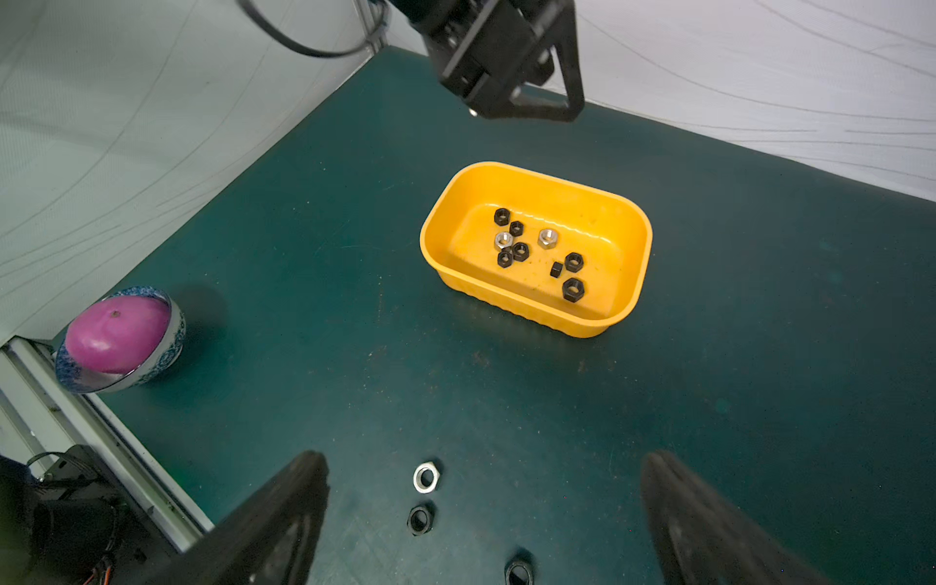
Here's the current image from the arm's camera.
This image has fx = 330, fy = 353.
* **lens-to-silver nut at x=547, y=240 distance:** 44.6 cm
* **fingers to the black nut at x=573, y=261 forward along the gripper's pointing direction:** 33.8 cm
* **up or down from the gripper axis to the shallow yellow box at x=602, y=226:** Down
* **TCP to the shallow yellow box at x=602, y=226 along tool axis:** 35.3 cm
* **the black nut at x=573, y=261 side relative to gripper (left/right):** Right
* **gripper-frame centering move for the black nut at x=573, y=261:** Right 12.1 cm, then down 7.7 cm
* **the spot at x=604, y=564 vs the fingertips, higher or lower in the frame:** Lower
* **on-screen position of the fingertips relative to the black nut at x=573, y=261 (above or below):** Below
